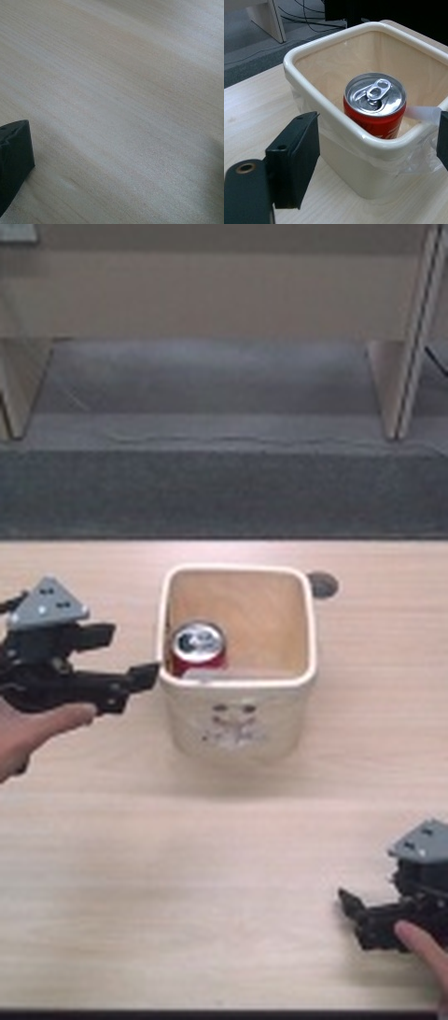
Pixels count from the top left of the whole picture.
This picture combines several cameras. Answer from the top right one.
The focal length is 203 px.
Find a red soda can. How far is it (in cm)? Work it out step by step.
Location: (374, 108)
Edges: (344, 93), (403, 112)
Apparent size = sqrt((403 - 344)**2 + (112 - 93)**2) = 62 px
True size ~ 5.2 cm
Depth = focal length * true size / apparent size = 203 * 5.2 / 62 = 17.0 cm
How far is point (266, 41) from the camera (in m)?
1.60
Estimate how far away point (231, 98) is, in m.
0.37
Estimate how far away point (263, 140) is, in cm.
31.4
